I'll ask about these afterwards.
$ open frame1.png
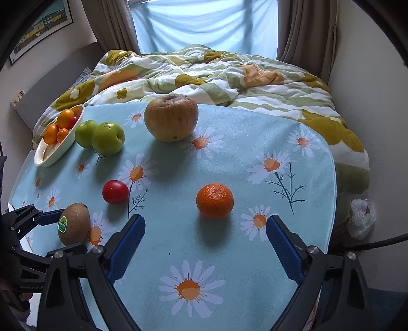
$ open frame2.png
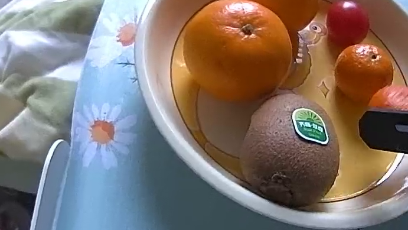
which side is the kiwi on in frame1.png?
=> Left.
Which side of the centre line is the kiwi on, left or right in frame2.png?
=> Right.
